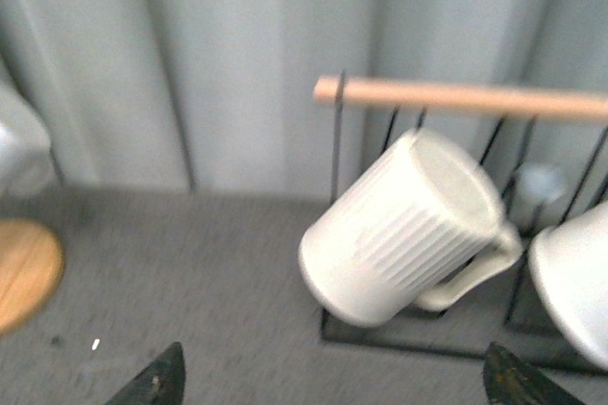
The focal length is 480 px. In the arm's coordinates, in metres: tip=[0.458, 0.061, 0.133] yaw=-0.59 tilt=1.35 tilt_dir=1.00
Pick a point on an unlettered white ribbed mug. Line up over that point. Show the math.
Unlettered white ribbed mug: at (401, 243)
Going straight down, the gripper lands: below the image
Gap right in the image ≈ 0.044 m
Gap up in the image ≈ 0.128 m
Image right, in the arm's axes = (cos(yaw), sin(yaw)) = (cos(-0.59), sin(-0.59)) = (0.831, -0.556)
Image up, in the arm's axes = (-sin(yaw), cos(yaw)) = (0.556, 0.831)
Move = gap right × image right + gap up × image up = 0.044 × (0.831, -0.556) + 0.128 × (0.556, 0.831) = (0.108, 0.082) m
Target = tip + move = (0.458, 0.061) + (0.108, 0.082) = (0.566, 0.143) m
Length of the move = √(0.108² + 0.082²) = 0.136 m
Lined up already (within 0.02 m)? 0.136 ≥ 0.02, so no
